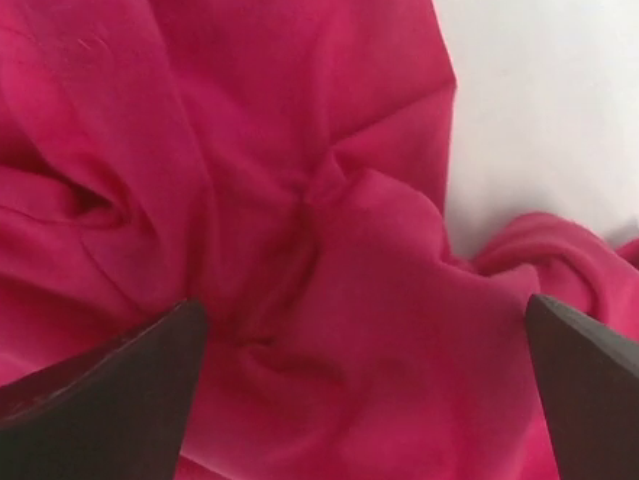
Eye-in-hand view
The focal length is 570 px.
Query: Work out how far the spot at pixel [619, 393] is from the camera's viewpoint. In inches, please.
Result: Depth: 3.7 in.
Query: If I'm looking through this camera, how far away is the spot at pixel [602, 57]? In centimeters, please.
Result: Its depth is about 22.7 cm.
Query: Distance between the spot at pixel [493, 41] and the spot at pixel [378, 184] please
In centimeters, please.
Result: Roughly 8.8 cm.
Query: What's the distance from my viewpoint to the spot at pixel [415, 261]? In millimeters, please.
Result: Depth: 164 mm.
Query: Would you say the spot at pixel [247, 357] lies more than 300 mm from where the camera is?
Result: nope
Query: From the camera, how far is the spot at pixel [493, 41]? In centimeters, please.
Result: About 21.2 cm.
